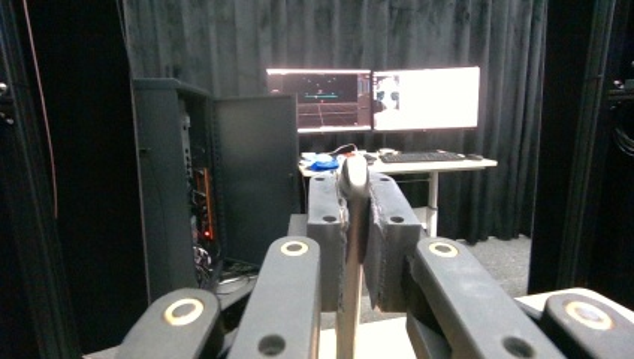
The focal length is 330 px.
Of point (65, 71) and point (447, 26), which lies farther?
point (447, 26)

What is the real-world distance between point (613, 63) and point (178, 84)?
1.679 metres

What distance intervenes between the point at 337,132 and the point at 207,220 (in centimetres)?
93.5

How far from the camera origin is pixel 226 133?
6.055ft

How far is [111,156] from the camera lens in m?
1.116

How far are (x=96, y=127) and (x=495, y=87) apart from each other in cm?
233.1

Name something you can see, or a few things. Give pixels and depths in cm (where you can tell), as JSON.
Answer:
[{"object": "slim utensil handle", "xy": [355, 175]}, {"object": "dark cabinet", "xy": [175, 180], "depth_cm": 135.8}]

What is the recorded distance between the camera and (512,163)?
7.811 feet

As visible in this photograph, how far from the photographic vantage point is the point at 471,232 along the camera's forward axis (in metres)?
2.420

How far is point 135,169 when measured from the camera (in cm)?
114.8

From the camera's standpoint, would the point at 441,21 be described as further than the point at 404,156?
Yes

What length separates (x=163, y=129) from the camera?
130.7 cm

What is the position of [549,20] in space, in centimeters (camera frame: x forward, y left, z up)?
(123.2, -88.5, 61.4)

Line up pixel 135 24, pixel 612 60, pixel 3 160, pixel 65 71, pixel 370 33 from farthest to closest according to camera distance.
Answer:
pixel 370 33 → pixel 135 24 → pixel 612 60 → pixel 65 71 → pixel 3 160

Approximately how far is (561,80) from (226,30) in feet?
5.446

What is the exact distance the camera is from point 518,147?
7.755ft

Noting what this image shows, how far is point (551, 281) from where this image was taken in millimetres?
1482

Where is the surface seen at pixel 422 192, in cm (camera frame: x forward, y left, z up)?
(218.5, -70.2, -7.7)
